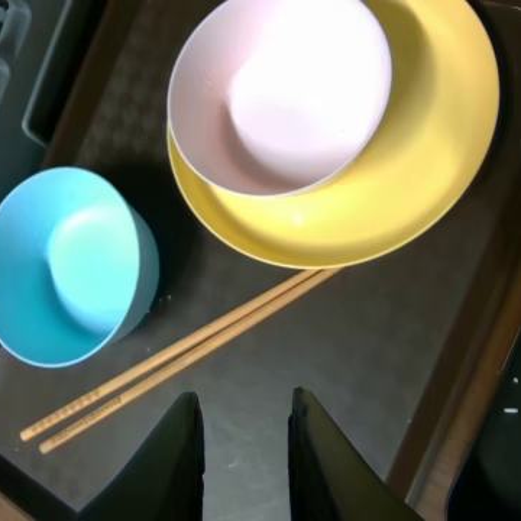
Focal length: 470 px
How far must you still advance to be level with the brown tray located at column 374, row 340? Roughly is fine. Reply in plain English. The axial distance from the jaws to the brown tray is 14 centimetres.
Does reaching the white bowl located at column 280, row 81 mean moving the hand left or right? Reply in plain English. The lateral correction needed for the white bowl is to the right.
Is the brown tray on the left or right of the gripper as seen in the photo? Reply in plain English. For alignment with the brown tray, the direction of travel is right.
Measured only along the gripper's pointing direction, how far away from the fingertips is the white bowl? Roughly is fine. Reply in plain English. In the pointing direction, the distance still to close between the jaws and the white bowl is 24 centimetres.
